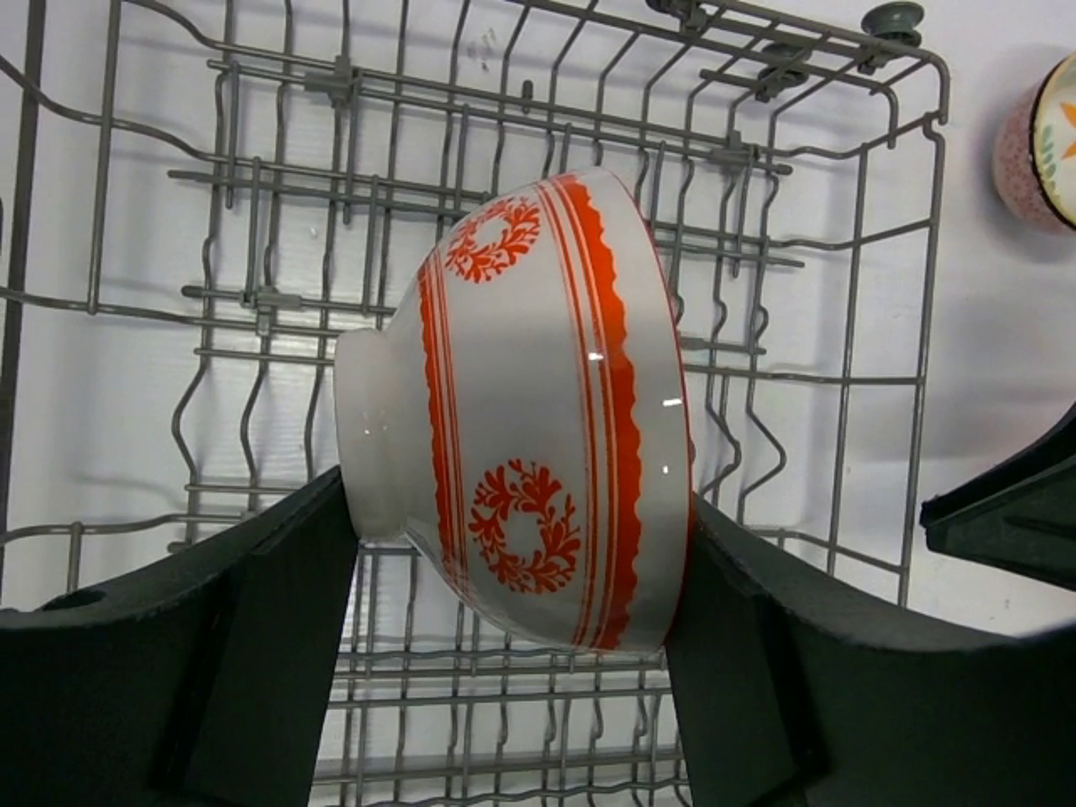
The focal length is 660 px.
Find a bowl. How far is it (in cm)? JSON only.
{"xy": [513, 412], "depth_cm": 11.1}
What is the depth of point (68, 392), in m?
0.33
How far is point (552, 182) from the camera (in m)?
0.13
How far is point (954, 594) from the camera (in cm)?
46.0
